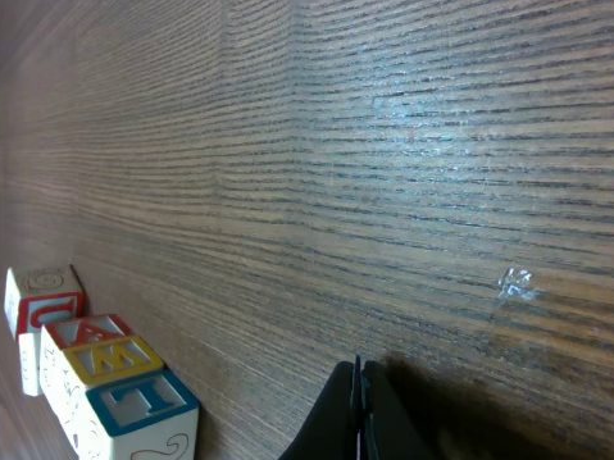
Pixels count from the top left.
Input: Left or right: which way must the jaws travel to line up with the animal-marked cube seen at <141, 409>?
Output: left
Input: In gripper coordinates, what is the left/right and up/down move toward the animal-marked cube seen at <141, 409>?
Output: left 7.7 cm / down 4.6 cm
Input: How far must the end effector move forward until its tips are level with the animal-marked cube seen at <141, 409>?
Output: 3.3 cm
